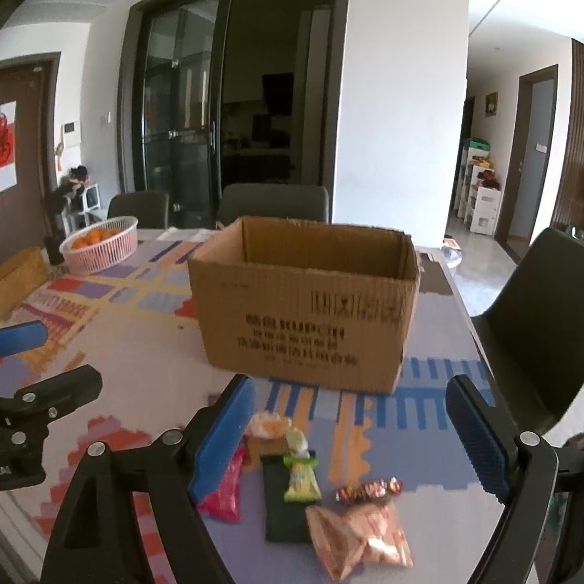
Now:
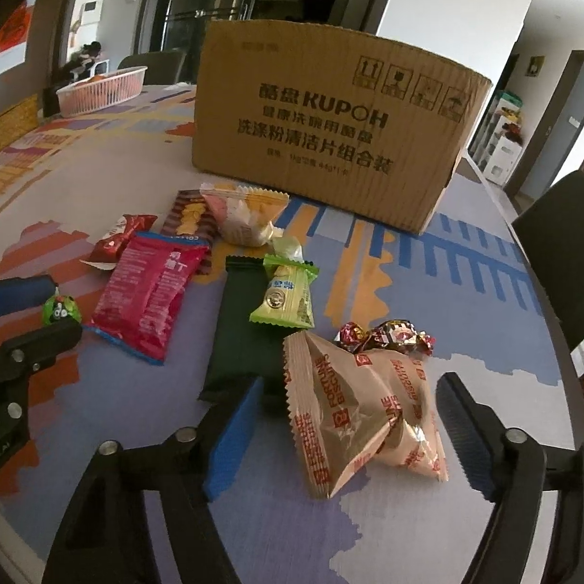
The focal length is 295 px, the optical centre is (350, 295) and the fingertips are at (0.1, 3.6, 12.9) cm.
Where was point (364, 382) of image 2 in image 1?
[348, 531]
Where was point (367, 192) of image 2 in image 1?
[345, 377]
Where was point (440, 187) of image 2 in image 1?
[397, 363]
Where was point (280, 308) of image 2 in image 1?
[299, 491]
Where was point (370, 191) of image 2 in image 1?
[347, 376]
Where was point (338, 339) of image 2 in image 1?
[337, 498]
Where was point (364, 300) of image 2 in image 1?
[353, 463]
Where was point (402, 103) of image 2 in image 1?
[352, 320]
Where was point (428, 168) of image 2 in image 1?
[384, 356]
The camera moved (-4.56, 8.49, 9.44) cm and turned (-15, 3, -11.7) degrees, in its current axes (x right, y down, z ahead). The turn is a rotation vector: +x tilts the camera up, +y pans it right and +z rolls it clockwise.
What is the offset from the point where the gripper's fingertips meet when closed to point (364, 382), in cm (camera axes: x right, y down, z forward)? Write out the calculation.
Match in image 1: (348, 531)
Lens distortion: too large to triangulate
Depth ≈ 10.2 cm
Right of the camera = (x - centre x) · depth / focal length = (364 - 350) · 10.2 / 295 = 0.5 cm
Down from the camera = (y - centre y) · depth / focal length = (382 - 295) · 10.2 / 295 = 3.0 cm
From the fingertips = (right, down, depth) - fingertips = (0.5, 3.0, 10.2) - (0.1, 3.6, 12.9) = (0.4, -0.6, -2.7) cm
Would the fingertips close on that exact spot? maybe
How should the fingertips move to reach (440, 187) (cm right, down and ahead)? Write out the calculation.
Match in image 1: (397, 363)
Lens distortion: too large to triangulate
Depth ≈ 21.2 cm
Right of the camera ≈ 7.0 cm
Down from the camera ≈ -8.5 cm
From the fingertips = (right, down, depth) - fingertips = (7.0, -8.5, 21.2) - (0.1, 3.6, 12.9) = (6.9, -12.1, 8.3) cm
Would the fingertips close on that exact spot? no
